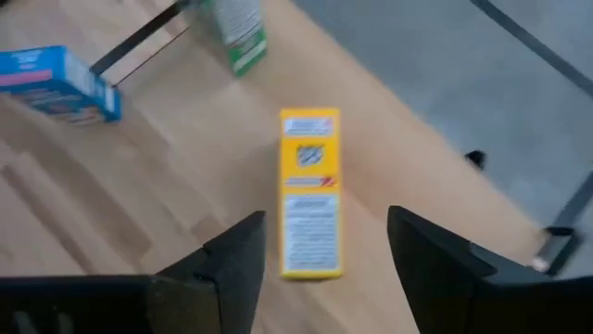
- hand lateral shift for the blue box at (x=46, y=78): 28.8 centimetres to the left
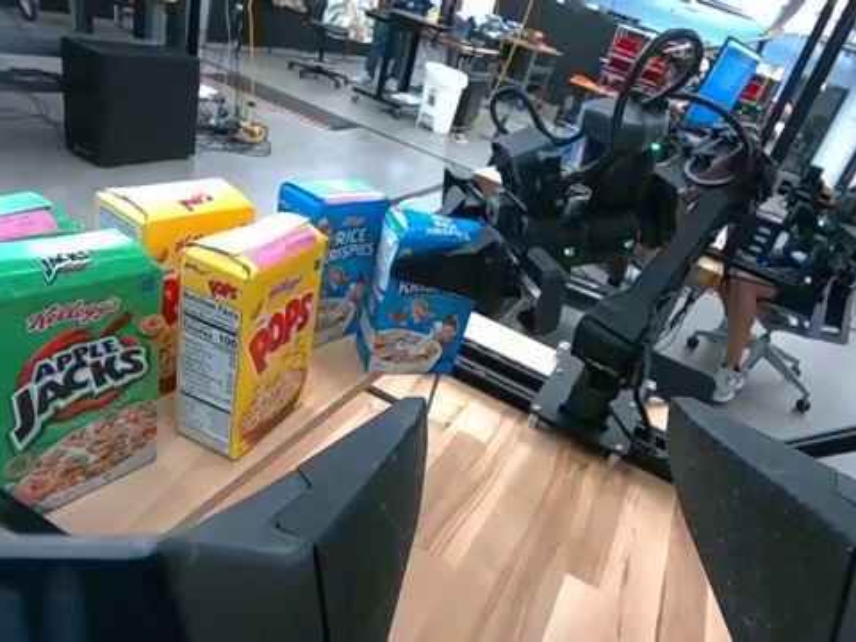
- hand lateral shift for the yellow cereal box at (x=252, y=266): 13.6 centimetres to the left
